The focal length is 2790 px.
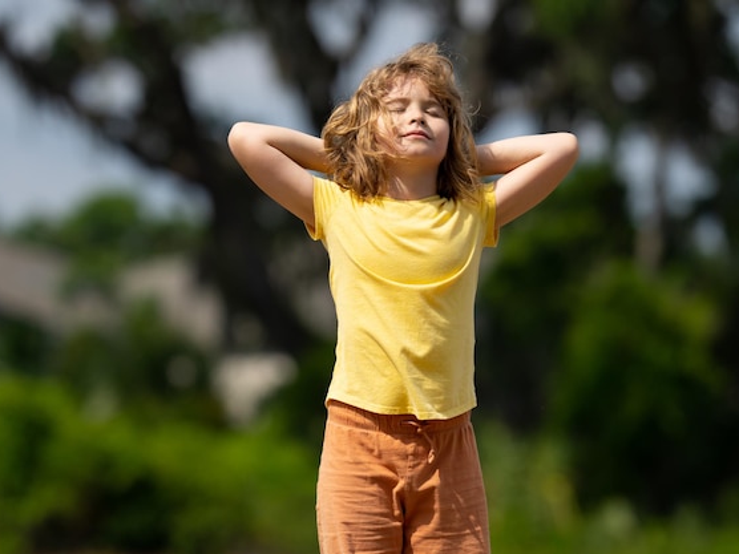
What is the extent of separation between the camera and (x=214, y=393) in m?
33.7

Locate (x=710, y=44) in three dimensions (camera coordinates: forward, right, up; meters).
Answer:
(25.76, 3.15, 2.15)

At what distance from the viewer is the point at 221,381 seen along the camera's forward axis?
36.6m

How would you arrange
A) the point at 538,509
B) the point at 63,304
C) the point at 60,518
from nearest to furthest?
the point at 60,518
the point at 538,509
the point at 63,304

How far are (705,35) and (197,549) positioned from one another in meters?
8.54

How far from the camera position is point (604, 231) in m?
26.3

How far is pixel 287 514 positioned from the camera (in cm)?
2196

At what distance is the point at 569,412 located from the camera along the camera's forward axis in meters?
24.4

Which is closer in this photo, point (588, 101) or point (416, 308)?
point (416, 308)

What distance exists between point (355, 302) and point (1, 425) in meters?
13.9

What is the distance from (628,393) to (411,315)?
19.1 m

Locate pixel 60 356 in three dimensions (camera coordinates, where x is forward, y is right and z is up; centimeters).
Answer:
(3468, -384, -99)

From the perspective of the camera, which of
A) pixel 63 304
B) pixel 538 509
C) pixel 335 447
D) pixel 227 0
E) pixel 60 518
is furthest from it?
pixel 63 304

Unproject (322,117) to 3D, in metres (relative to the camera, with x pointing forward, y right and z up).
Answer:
(29.96, -0.51, 1.71)

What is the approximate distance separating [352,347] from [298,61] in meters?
24.5

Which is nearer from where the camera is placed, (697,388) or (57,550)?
(57,550)

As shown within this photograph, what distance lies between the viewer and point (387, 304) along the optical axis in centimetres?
533

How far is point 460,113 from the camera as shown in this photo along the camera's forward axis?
5.64 meters

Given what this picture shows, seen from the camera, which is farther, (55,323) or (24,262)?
(24,262)

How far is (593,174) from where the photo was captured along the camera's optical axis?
25.9 metres

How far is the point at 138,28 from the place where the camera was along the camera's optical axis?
30.1 m

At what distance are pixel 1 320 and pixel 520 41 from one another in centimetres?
1969

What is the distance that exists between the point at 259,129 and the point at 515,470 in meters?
18.2
